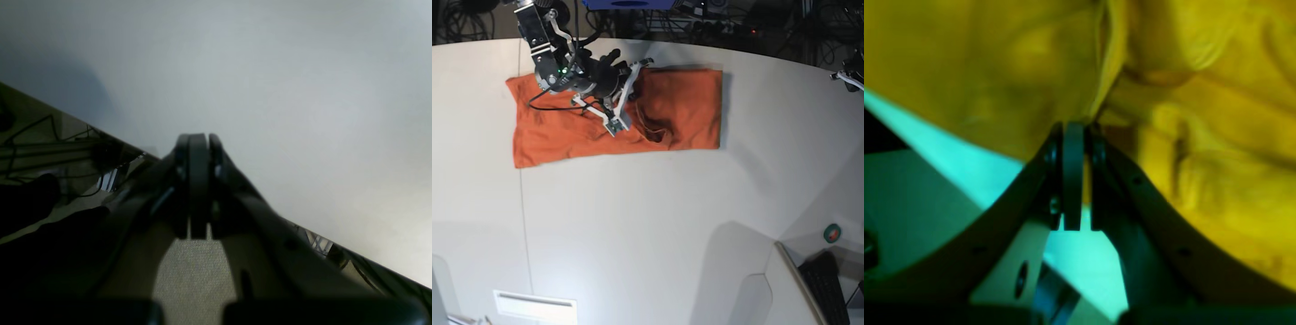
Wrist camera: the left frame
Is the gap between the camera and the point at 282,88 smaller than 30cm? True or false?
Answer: True.
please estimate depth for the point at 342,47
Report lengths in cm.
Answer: 17.8cm.
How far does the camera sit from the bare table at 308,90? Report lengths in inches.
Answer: 7.2in.
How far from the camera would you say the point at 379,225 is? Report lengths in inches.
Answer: 7.3in.
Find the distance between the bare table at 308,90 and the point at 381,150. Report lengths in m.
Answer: 0.065m.
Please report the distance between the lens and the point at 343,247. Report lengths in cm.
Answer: 18.9cm.
